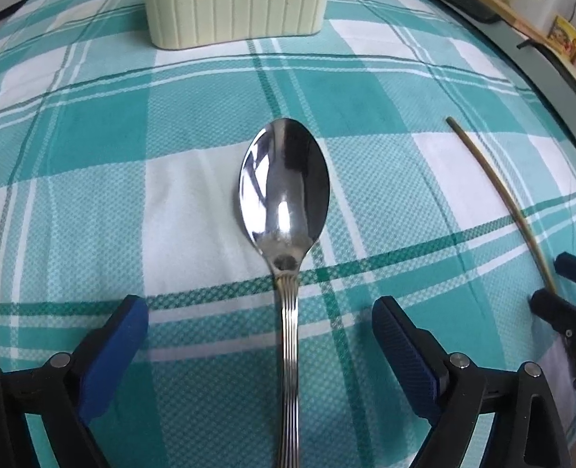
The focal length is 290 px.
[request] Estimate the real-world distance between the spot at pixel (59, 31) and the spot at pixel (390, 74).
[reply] 36.9cm.
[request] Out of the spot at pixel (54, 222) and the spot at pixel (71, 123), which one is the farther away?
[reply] The spot at pixel (71, 123).
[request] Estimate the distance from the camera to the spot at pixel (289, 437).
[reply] 9.3cm.
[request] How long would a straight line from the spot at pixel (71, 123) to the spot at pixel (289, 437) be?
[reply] 21.2cm.
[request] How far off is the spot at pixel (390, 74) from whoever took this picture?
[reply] 20.8cm.
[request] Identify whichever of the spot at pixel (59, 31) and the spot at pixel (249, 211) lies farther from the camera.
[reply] The spot at pixel (59, 31).
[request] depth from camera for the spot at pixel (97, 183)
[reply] 12.8cm.
